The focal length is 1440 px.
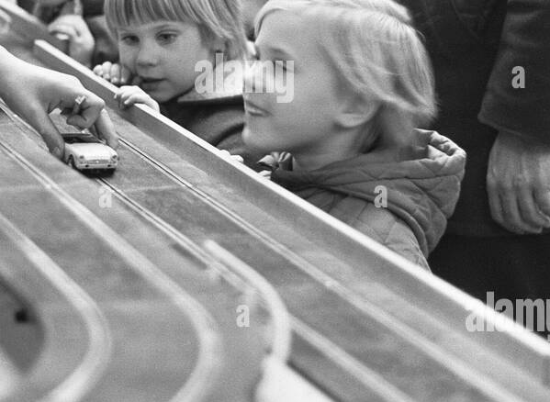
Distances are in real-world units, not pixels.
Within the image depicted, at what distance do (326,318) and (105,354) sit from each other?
263mm

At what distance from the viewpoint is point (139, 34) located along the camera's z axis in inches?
105

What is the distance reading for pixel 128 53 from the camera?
2.71m

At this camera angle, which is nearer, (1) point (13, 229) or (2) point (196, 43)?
(1) point (13, 229)

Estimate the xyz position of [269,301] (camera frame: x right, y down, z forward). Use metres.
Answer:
(-0.01, 0.10, 1.44)

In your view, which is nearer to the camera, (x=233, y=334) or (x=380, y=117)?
(x=233, y=334)

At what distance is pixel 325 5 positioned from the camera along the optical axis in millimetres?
2149

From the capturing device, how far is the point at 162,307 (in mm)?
1372

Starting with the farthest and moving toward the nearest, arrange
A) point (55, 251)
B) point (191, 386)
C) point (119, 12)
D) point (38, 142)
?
point (119, 12)
point (38, 142)
point (55, 251)
point (191, 386)

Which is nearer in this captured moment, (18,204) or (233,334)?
(233,334)

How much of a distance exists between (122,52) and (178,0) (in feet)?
0.59

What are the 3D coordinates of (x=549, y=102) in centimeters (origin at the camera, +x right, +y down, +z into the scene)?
(45, -16, 235)

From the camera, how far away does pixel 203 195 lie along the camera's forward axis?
183cm

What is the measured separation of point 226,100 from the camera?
2577mm

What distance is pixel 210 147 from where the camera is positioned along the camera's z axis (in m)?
2.01

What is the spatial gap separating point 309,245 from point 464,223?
87 centimetres

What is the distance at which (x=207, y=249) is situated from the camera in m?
1.60

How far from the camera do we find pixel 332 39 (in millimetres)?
2131

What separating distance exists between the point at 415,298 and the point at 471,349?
0.42 ft

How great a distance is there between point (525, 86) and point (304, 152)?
413mm

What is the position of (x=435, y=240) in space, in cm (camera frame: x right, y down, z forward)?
(24, 6, 213)

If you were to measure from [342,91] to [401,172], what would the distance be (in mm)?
154

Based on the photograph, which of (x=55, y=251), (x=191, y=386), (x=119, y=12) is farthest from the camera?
(x=119, y=12)
